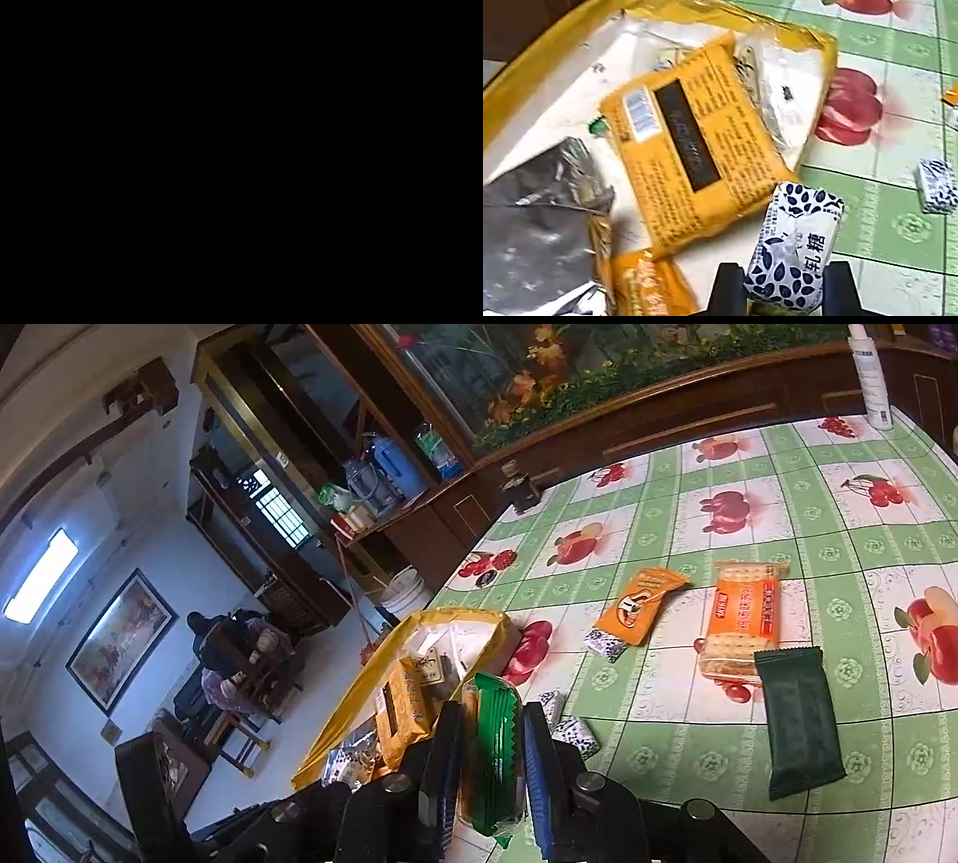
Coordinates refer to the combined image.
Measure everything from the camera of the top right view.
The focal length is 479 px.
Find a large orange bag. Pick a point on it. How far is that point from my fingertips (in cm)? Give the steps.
Where the fingertips would meet: pixel (780, 277), depth ≈ 13.1 cm
Large orange bag: pixel (694, 149), depth ≈ 22.1 cm
Ahead = object depth - fingertip depth = 22.1 - 13.1 = 9.0 cm
Right of the fingertips ≈ -4.1 cm
Down from the fingertips ≈ -3.7 cm
Straight-line distance = √(ahead² + right² + down²) = √(9.0² + (-4.1)² + (-3.7)²) = 10.6 cm
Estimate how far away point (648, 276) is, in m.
0.21
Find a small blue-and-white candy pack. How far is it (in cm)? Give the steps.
Pixel: (798, 246)
Opposite edges: (778, 305), (806, 186)
Apparent span = √((806 - 778)² + (305 - 186)²) = 122 px
True span ≈ 3.4 cm
Distance = focal length × true span / apparent span = 479 × 3.4 / 122 = 13.3 cm
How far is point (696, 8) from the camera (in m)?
0.35
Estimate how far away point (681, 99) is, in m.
0.23
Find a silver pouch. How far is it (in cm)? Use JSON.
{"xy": [535, 249], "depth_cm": 18.4}
